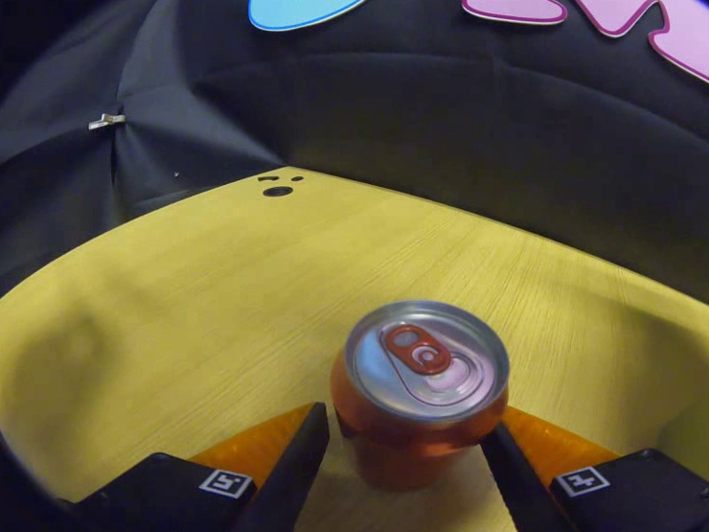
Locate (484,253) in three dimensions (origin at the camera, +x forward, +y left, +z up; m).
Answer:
(0.374, -0.167, 0.020)

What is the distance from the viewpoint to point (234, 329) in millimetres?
258

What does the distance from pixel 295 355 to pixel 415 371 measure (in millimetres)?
166

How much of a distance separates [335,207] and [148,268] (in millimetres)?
302

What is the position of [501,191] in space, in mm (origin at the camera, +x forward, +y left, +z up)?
(403, -211, 128)

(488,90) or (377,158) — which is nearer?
(488,90)

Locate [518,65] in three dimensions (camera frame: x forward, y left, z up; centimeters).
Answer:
(24.3, -17.3, 26.7)

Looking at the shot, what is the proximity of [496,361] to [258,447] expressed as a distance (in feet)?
0.320

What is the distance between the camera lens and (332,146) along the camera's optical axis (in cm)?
54.4

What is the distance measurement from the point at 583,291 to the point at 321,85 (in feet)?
1.743

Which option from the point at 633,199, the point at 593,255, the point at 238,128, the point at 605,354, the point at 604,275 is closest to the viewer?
the point at 605,354

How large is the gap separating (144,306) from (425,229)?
0.380 m

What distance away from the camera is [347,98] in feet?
1.424

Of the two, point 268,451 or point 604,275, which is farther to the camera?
point 604,275

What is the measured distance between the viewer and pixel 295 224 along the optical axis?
434 millimetres

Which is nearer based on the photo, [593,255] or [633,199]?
[633,199]

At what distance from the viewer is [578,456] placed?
0.065m

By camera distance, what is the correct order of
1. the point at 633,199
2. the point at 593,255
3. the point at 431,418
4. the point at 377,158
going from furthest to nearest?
the point at 377,158, the point at 593,255, the point at 633,199, the point at 431,418

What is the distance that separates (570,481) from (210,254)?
0.408m

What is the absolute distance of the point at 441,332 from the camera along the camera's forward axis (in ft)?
0.326

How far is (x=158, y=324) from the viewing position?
0.838ft

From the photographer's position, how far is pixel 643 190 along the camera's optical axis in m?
0.241

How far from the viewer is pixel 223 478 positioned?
2.59 inches
